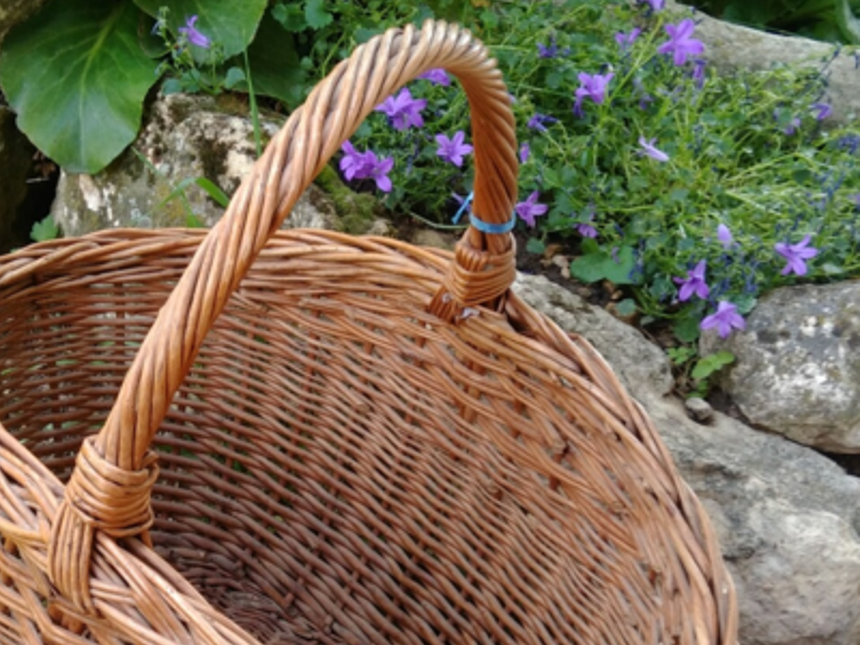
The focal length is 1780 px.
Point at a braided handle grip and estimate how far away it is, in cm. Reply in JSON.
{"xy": [248, 233], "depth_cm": 79.6}
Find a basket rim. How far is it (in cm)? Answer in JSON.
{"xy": [196, 609], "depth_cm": 79.3}
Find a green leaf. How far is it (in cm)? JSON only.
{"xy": [78, 78], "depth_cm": 126.5}
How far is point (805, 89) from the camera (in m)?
1.295
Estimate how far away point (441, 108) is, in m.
1.252
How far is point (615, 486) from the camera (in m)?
0.993
